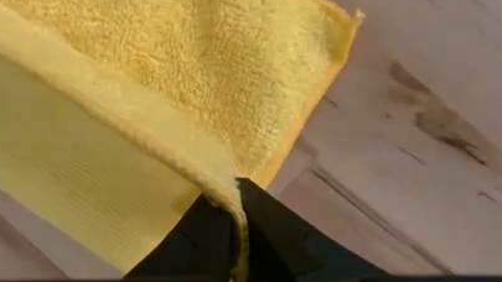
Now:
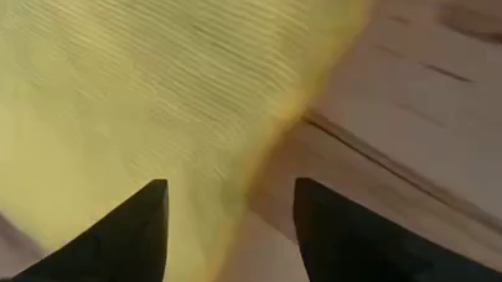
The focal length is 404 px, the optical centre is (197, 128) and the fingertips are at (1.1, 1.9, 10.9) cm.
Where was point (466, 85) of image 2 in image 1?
[422, 166]
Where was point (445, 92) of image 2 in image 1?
[408, 167]
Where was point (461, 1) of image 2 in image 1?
[427, 113]
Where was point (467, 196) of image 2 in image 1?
[410, 233]
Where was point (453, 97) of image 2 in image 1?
[412, 171]
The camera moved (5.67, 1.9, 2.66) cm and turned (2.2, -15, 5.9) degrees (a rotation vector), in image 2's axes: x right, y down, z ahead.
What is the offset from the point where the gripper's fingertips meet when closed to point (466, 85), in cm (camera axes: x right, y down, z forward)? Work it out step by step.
Same point in image 1: (422, 166)
Lens distortion: small
Corrected for the turn = (422, 166) rotated by (-2.2, 15, -5.9) degrees = (594, 157)
Parallax in x = 594 − 466 = 128 px
Pixels from centre = 594 − 197 = 397 px
Depth = (focal length × move right − pixels from centre × move ahead) ÷ parallax = (404 × 5.67 − 397 × 2.66) ÷ 128 = (2290.68 − 1056.02) ÷ 128 = 1234.66 ÷ 128 = 9.6 cm
Right of the camera = (x − centre x) × depth ÷ focal length = (466 − 197) × 9.6 ÷ 404 = 6.4 cm
Down from the camera = (y − centre y) × depth ÷ focal length = (85 − 128) × 9.6 ÷ 404 = -1.0 cm
Offset = (right, down, depth) − fingertips = (6.4, -1.0, 9.6) − (1.1, 1.9, 10.9) = (5.3, -2.9, -1.3) cm
Between the fingers? no
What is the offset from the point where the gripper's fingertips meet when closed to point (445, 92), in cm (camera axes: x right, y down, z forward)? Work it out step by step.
Same point in image 1: (408, 167)
Lens distortion: small
Corrected for the turn = (408, 167) rotated by (-2.2, 15, -5.9) degrees = (574, 160)
Parallax in x = 574 − 445 = 129 px
Pixels from centre = 574 − 197 = 377 px
Depth = (focal length × move right − pixels from centre × move ahead) ÷ parallax = (404 × 5.67 − 377 × 2.66) ÷ 129 = (2290.68 − 1002.82) ÷ 129 = 1287.86 ÷ 129 = 10.0 cm
Right of the camera = (x − centre x) × depth ÷ focal length = (445 − 197) × 10.0 ÷ 404 = 6.1 cm
Down from the camera = (y − centre y) × depth ÷ focal length = (92 − 128) × 10.0 ÷ 404 = -0.9 cm
Offset = (right, down, depth) − fingertips = (6.1, -0.9, 10.0) − (1.1, 1.9, 10.9) = (5.0, -2.8, -0.9) cm
Between the fingers? no
